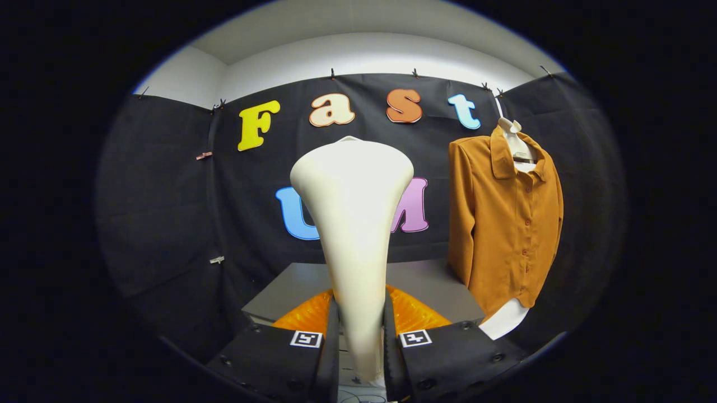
I'd like the distance from the camera to the grey table located at 291,291. -> 396 millimetres
Tell me the distance from the viewpoint to the rust-orange button-up shirt located at 504,223. -> 356 millimetres
Quick one: depth of point 414,280? -> 434 millimetres
Compare point 297,283 with point 393,77: which one is closer to the camera? -> Point 297,283
How far away does point 212,223 sit from the point where this was shot? -> 838 millimetres
